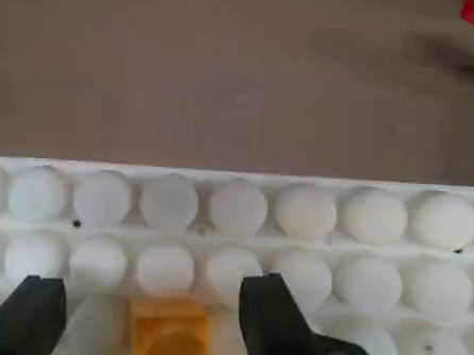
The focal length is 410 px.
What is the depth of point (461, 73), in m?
0.22
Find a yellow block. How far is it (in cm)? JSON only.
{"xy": [170, 349], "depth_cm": 15.5}
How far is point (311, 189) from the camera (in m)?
0.19
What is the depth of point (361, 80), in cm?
22.2
